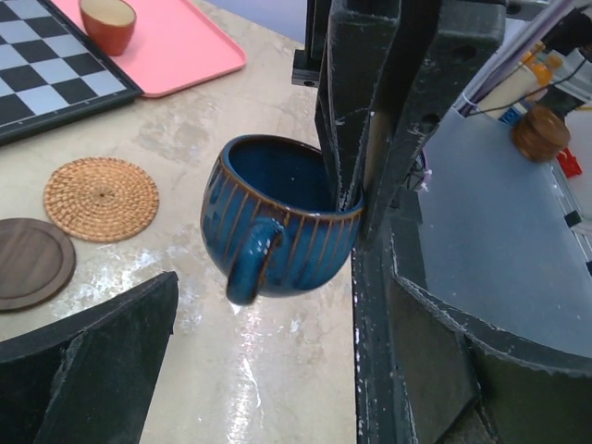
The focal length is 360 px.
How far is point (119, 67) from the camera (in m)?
0.48
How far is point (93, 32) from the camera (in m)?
0.45
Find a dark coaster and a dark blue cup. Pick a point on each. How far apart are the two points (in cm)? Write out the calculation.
Dark coaster: pixel (38, 254), depth ≈ 32.1 cm
Dark blue cup: pixel (274, 231), depth ≈ 15.1 cm
Gap across the image ≈ 22.7 cm
Depth gap = 32.1 - 15.1 = 17.0 cm
Straight-line distance = √(gap across the image² + depth gap²) = √(22.7² + 17.0²) = 28.4 cm
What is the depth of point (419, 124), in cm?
14.5
